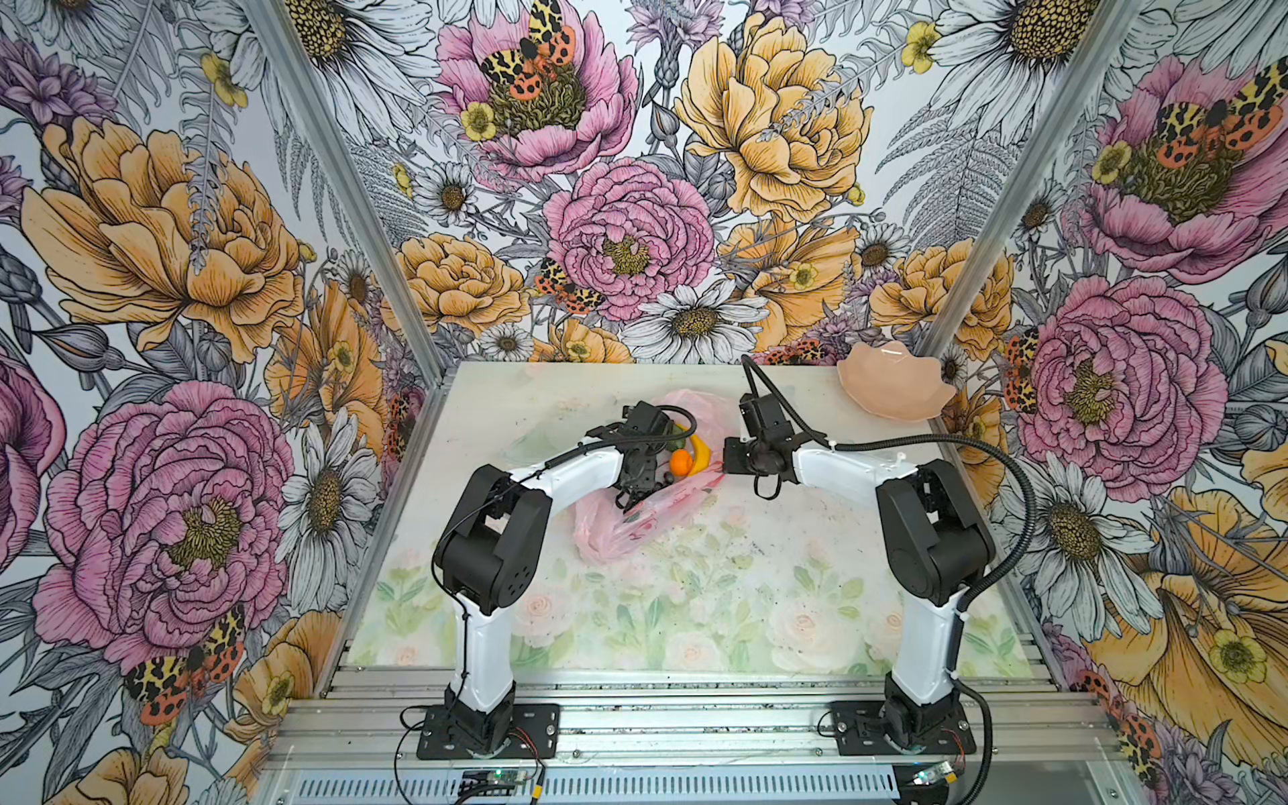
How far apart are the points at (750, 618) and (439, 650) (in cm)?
51.4
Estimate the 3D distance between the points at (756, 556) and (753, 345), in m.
0.52
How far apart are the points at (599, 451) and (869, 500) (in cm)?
33.9
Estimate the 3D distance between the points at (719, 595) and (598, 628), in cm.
21.5
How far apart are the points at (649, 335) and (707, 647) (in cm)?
68.2
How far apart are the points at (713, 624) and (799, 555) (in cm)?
20.8
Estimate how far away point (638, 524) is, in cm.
91.6
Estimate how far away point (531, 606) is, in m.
0.88
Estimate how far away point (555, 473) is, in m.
0.59
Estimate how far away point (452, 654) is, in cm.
82.6
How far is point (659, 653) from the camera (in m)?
0.83
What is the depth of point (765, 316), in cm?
116.3
